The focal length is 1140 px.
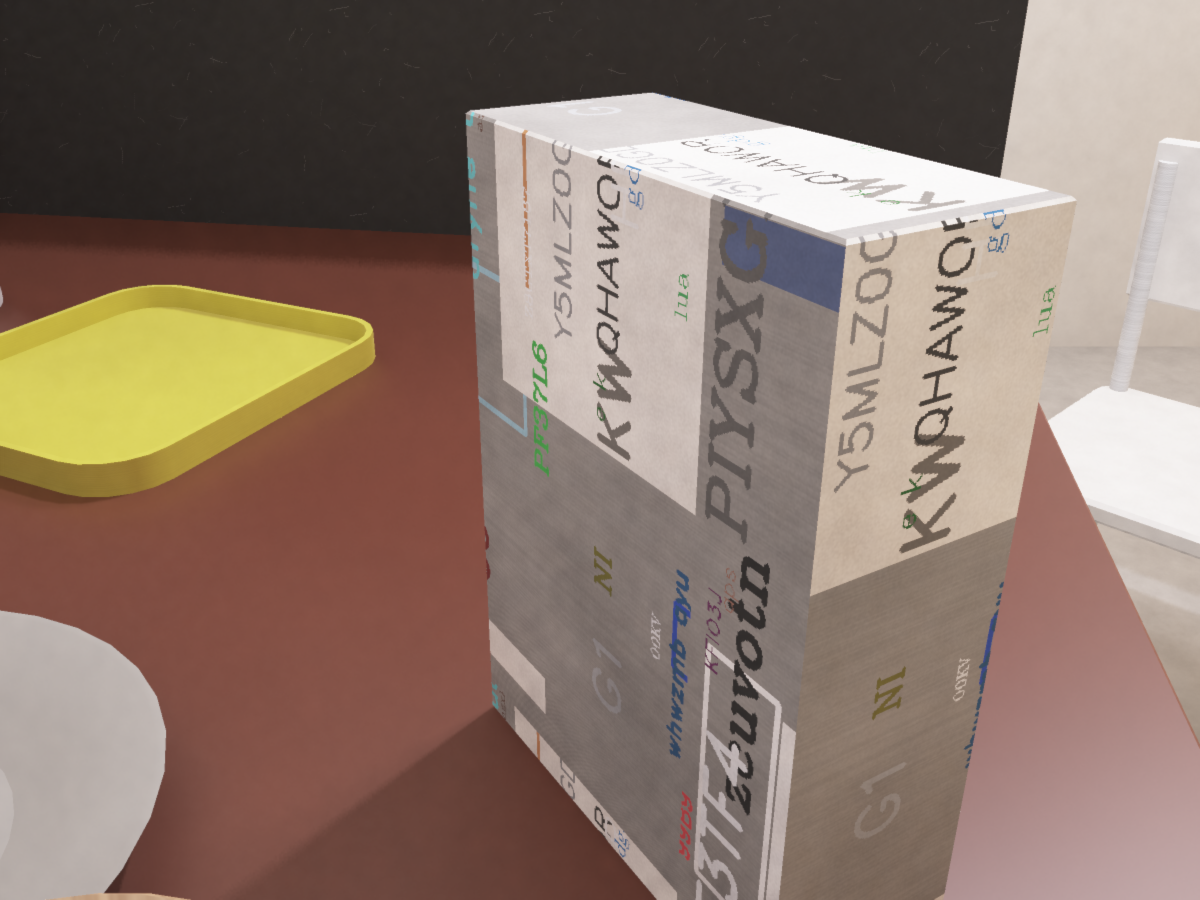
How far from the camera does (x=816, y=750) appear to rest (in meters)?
0.24

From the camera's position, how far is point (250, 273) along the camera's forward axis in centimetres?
82.3

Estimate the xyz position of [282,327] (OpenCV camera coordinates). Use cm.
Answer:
(-19.9, -7.7, 71.4)

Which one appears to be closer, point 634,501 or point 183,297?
point 634,501

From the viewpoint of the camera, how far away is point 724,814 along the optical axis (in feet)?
0.89

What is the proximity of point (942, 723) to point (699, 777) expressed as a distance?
0.194ft

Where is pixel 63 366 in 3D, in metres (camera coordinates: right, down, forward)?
(-0.308, -0.048, 0.654)

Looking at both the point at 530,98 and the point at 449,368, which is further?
the point at 530,98

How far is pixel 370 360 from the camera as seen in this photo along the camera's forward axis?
0.67 metres

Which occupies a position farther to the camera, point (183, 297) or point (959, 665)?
point (183, 297)

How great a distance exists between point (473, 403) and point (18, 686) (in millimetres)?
289

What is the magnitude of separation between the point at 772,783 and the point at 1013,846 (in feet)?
0.41

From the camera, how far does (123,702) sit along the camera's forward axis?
36.2cm

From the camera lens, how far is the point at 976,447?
0.770ft

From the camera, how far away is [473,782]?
35.7cm

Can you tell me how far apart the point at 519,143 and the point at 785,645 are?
0.14 meters

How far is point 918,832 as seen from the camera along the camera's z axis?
0.28 metres
